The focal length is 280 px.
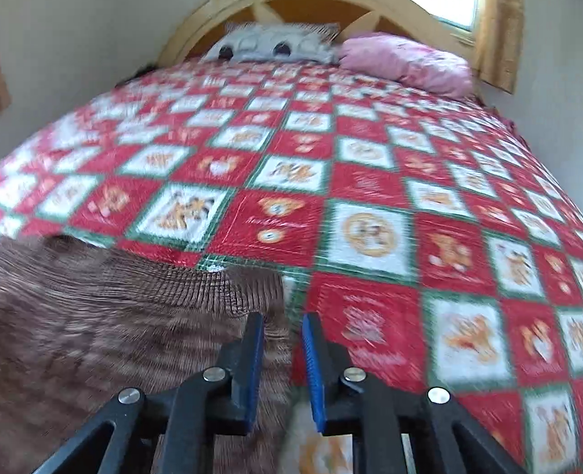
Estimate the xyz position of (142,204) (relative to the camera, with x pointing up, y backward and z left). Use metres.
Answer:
(0.037, -0.275, 0.163)

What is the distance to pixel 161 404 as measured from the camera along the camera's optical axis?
0.207 ft

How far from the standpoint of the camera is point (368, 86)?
0.756 meters

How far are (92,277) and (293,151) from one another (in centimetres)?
29.9

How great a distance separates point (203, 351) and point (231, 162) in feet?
0.821

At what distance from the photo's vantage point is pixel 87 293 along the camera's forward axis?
6.91 inches

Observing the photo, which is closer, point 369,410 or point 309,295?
point 369,410

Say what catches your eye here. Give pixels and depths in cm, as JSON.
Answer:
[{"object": "bed", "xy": [368, 190], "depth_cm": 31.5}]

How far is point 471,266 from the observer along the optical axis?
9.45 inches

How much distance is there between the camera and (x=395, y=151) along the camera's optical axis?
0.408 meters

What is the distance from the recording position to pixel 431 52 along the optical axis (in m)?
0.870

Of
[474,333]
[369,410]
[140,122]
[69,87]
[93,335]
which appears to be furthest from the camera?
[69,87]

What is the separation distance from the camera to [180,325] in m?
0.171

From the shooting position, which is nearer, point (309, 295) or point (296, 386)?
point (296, 386)

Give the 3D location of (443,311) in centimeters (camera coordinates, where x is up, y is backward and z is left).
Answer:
(-6.0, -20.0, -12.6)

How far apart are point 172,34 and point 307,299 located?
179.6 centimetres

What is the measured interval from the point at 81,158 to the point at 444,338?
1.827ft

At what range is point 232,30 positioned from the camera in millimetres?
1179
